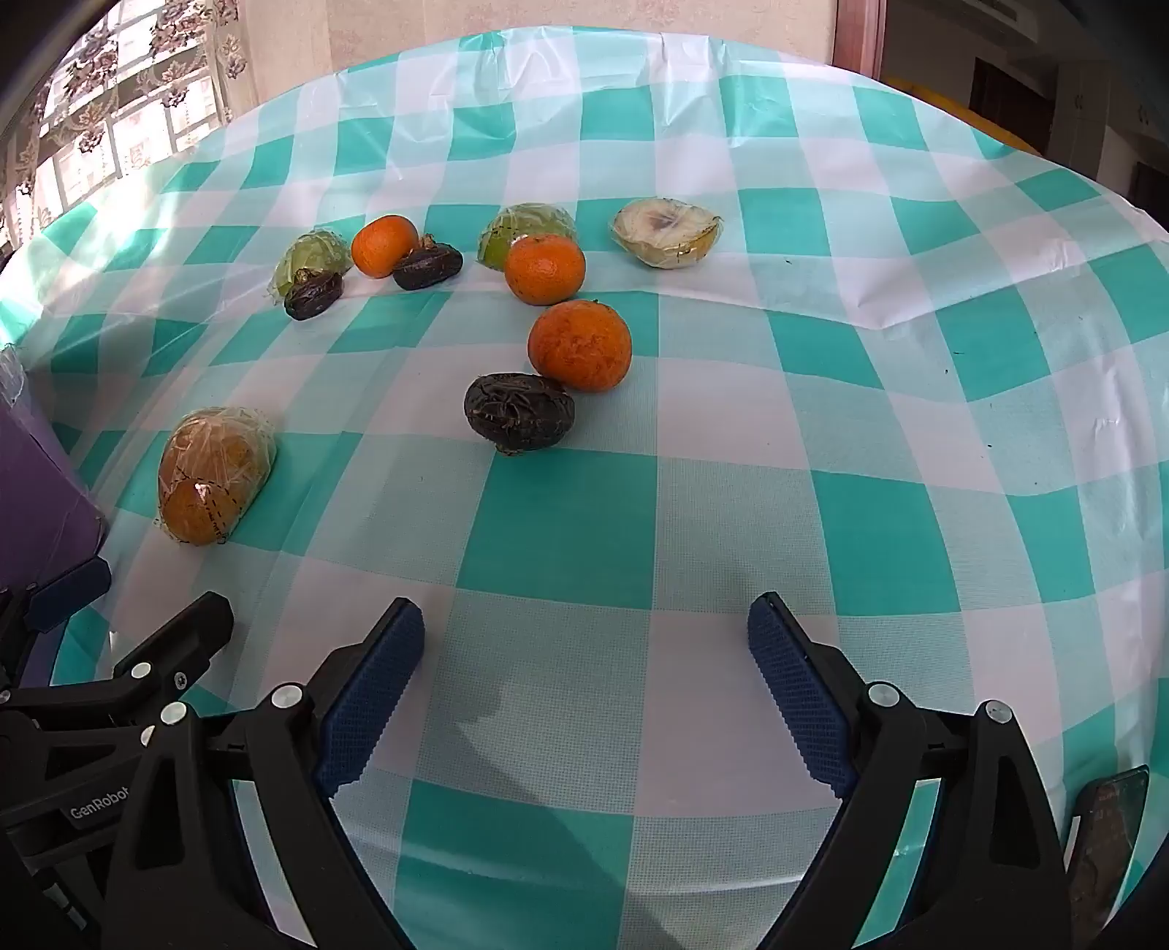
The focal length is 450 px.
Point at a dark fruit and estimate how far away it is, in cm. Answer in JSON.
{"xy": [517, 410], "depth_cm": 13.7}
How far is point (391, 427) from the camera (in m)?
0.165
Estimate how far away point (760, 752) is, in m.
0.095
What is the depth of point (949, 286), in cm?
17.3
